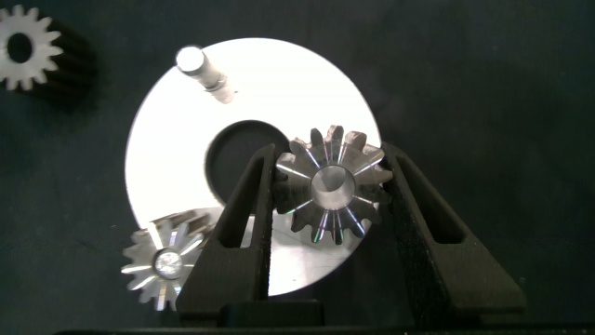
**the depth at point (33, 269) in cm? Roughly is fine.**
17cm

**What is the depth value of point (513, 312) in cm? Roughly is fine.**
6cm

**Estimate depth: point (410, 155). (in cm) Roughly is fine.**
16cm

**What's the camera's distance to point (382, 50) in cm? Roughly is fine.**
16cm

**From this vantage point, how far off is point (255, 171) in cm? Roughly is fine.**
10cm

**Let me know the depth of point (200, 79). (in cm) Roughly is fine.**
14cm

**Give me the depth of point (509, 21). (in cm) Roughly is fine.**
15cm

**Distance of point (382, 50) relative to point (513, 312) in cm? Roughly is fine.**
13cm

